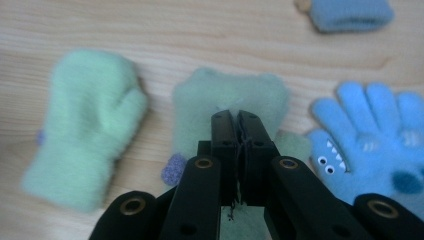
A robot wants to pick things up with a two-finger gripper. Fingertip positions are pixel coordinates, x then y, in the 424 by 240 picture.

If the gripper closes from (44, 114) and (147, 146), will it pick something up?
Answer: Yes

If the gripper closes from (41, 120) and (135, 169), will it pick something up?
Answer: Yes

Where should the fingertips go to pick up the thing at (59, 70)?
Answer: [[44, 113], [149, 141]]

